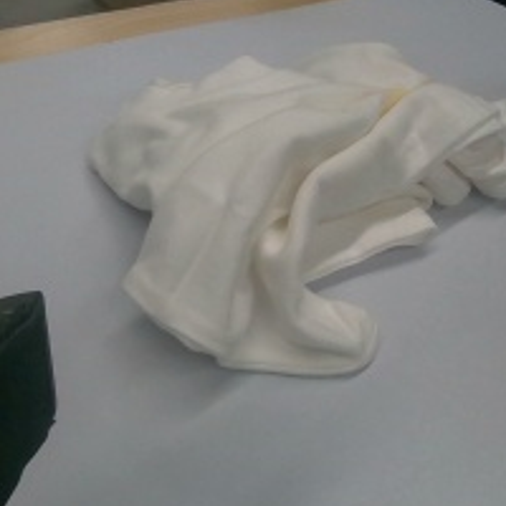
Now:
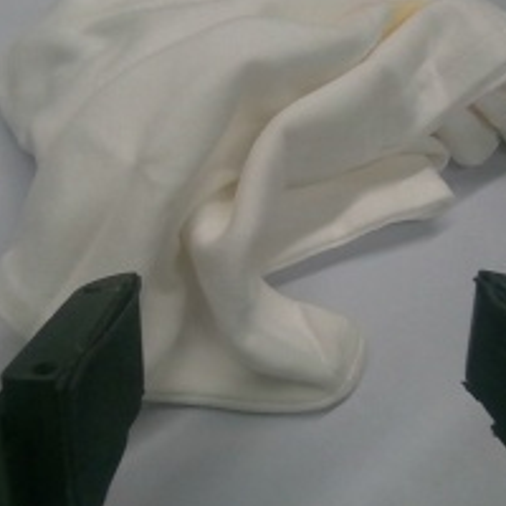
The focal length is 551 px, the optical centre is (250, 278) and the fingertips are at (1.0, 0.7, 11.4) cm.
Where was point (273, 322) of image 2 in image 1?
[314, 312]
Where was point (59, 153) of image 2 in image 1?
[173, 197]
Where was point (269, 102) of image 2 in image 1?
[307, 162]
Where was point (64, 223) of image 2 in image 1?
[180, 242]
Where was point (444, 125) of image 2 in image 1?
[427, 176]
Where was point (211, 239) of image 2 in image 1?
[274, 253]
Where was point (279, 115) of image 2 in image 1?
[314, 171]
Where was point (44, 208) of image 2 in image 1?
[165, 232]
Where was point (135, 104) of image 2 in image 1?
[223, 166]
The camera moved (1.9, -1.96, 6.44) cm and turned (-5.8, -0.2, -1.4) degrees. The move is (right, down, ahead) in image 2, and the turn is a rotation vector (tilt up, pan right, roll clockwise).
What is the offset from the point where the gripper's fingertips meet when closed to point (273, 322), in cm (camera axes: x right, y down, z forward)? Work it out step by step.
In image 1: (314, 312)
Lens distortion: small
With the camera's turn undone = (314, 312) rotated by (5.8, 0.2, 1.4) degrees = (316, 258)
Disparity in y = 258 - 322 = -64 px
Pixels from centre = 258 - 278 = -20 px
Depth = (focal length · move down - pixels from centre · move ahead) / disparity = (551 · (-1.96) - (-20) · 6.44) / (-64) = (-1079.96 - (-128.8)) / (-64) = -951.16 / (-64) = 14.9 cm
Right of the camera = (x - centre x) · depth / focal length = (273 - 250) · 14.9 / 551 = 0.6 cm
Down from the camera = (y - centre y) · depth / focal length = (322 - 278) · 14.9 / 551 = 1.2 cm
Offset = (right, down, depth) - fingertips = (0.6, 1.2, 14.9) - (1.0, 0.7, 11.4) = (-0.4, 0.5, 3.5) cm
Between the fingers? no
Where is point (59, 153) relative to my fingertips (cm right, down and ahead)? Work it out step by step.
In image 1: (173, 197)
Lens distortion: small
With the camera's turn undone = (173, 197) rotated by (5.8, 0.2, 1.4) degrees = (176, 137)
Disparity in x = 176 - 59 = 117 px
Pixels from centre = 176 - 250 = -74 px
Depth = (focal length · move right - pixels from centre · move ahead) / disparity = (551 · 1.9 - (-74) · 6.44) / 117 = (1046.9 - (-476.56)) / 117 = 1523.46 / 117 = 13.0 cm
Right of the camera = (x - centre x) · depth / focal length = (59 - 250) · 13.0 / 551 = -4.5 cm
Down from the camera = (y - centre y) · depth / focal length = (153 - 278) · 13.0 / 551 = -2.9 cm
Offset = (right, down, depth) - fingertips = (-4.5, -2.9, 13.0) - (1.0, 0.7, 11.4) = (-5.5, -3.6, 1.6) cm
Between the fingers? no
